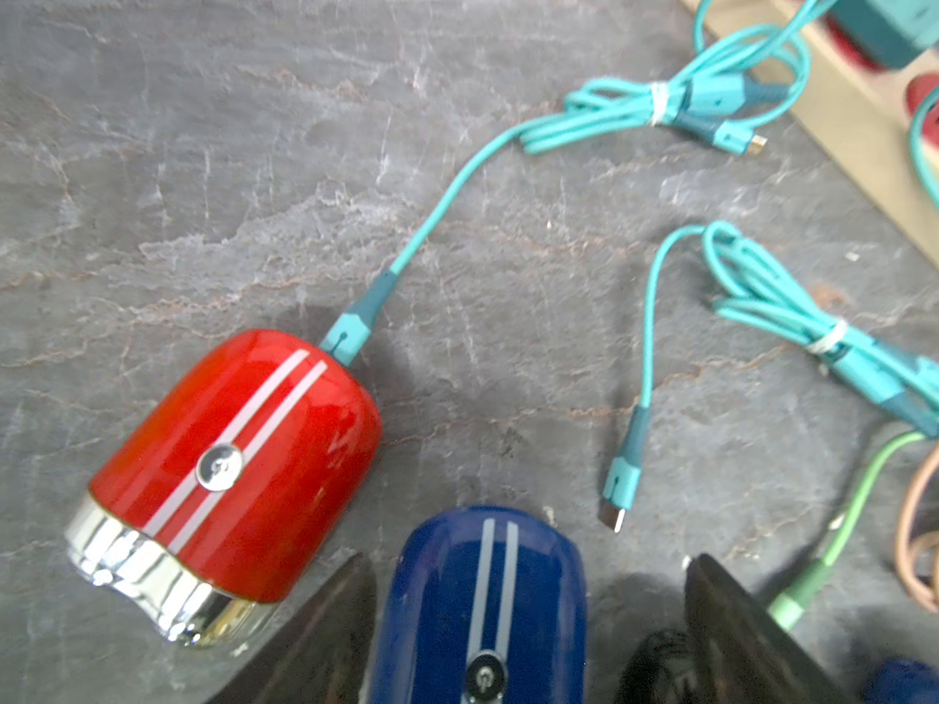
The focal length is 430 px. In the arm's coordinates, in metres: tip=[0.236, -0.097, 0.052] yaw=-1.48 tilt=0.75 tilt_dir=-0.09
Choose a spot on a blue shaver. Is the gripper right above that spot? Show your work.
Blue shaver: at (488, 602)
Spot straight below the gripper: (520, 548)
Offset right in the picture: about -0.008 m
Offset up in the picture: about -0.011 m
Picture right, in the arm's axes = (cos(yaw), sin(yaw)) = (cos(-1.48), sin(-1.48)) = (0.091, -0.996)
Picture up, in the arm's axes = (-sin(yaw), cos(yaw)) = (0.996, 0.091)
Move = offset right * picture right + offset up * picture up = -0.008 * (0.091, -0.996) + (-0.011) * (0.996, 0.091) = (-0.012, 0.007) m
Goal = tip + move = (0.236, -0.097) + (-0.012, 0.007) = (0.224, -0.090) m
Length of the move = sqrt((-0.012)^2 + 0.007^2) = 0.014 m
Lined up (within 0.02 m)? 0.014 < 0.02, so yes
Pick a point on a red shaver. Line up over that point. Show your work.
Red shaver: at (236, 461)
Spot straight below the gripper: (520, 548)
Offset right in the picture: about -0.072 m
Offset up in the picture: about 0.021 m
Picture right, in the arm's axes = (cos(yaw), sin(yaw)) = (cos(-1.48), sin(-1.48)) = (0.091, -0.996)
Picture up, in the arm's axes = (-sin(yaw), cos(yaw)) = (0.996, 0.091)
Move = offset right * picture right + offset up * picture up = -0.072 * (0.091, -0.996) + 0.021 * (0.996, 0.091) = (0.014, 0.074) m
Goal = tip + move = (0.236, -0.097) + (0.014, 0.074) = (0.250, -0.023) m
Length of the move = sqrt(0.014^2 + 0.074^2) = 0.075 m
Lined up before the move (within 0.02 m)? 0.075 >= 0.02, so no
